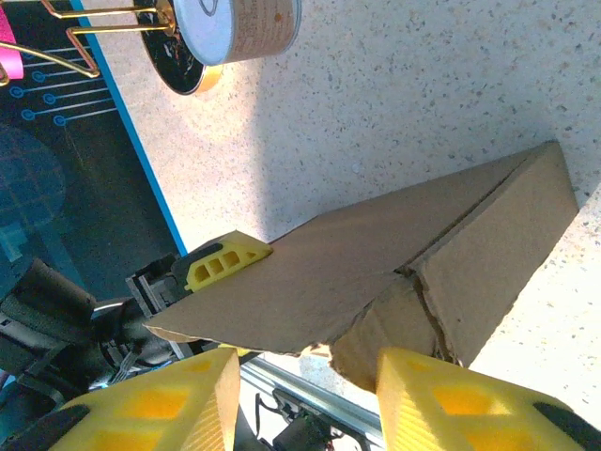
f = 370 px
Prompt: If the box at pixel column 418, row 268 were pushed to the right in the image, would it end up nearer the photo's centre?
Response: no

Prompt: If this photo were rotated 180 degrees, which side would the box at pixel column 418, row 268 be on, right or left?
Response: left

